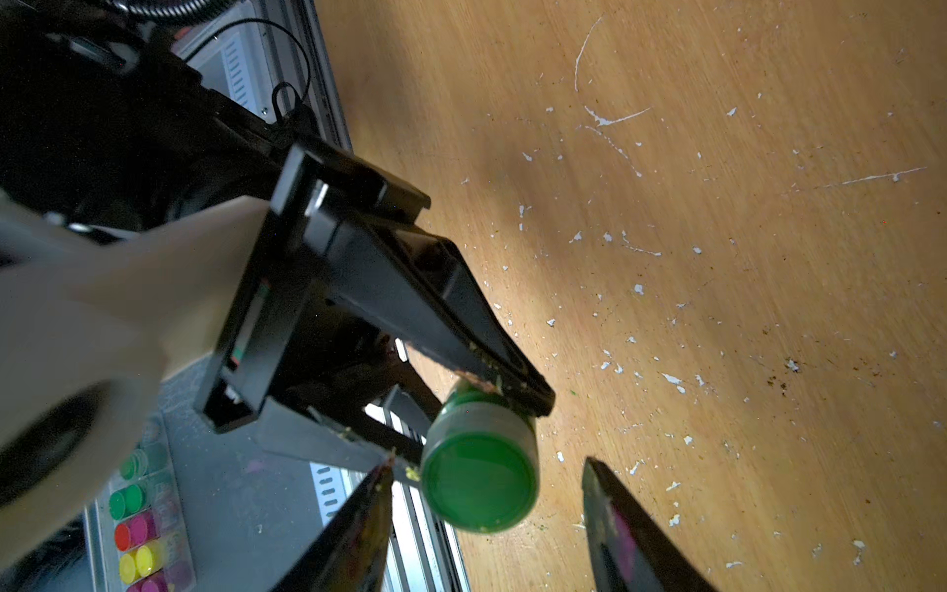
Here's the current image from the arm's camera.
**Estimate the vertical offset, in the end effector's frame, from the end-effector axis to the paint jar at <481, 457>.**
up 1.2 centimetres

